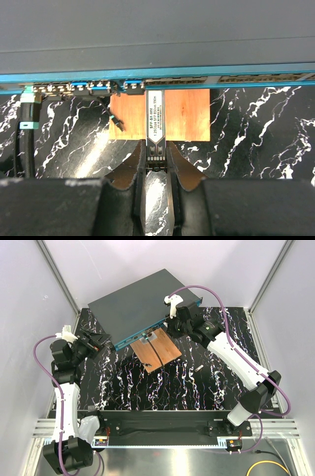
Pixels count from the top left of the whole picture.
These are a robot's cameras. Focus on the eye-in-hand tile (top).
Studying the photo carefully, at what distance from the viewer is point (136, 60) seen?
122 mm

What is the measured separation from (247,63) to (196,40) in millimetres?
34

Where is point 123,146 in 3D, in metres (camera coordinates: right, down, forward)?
(-0.080, 0.060, 0.435)

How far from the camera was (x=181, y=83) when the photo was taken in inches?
5.84

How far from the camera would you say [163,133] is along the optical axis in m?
0.130

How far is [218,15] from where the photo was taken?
120 mm

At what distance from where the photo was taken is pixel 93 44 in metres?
0.126

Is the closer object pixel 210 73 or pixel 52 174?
pixel 210 73

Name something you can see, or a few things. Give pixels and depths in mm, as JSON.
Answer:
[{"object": "plug", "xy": [156, 118], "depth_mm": 130}]

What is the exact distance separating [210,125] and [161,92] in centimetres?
31.9

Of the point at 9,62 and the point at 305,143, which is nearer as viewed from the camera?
the point at 9,62

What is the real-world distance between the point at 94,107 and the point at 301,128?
18.47 inches

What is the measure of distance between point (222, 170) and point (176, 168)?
36.4 centimetres

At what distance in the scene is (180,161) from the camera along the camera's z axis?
0.102 m

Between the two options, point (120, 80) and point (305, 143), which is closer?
point (120, 80)

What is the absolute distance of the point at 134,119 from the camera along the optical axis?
1.402 ft

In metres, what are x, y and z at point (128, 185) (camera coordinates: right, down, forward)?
(-0.011, 0.023, 0.068)

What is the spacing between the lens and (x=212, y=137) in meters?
0.428
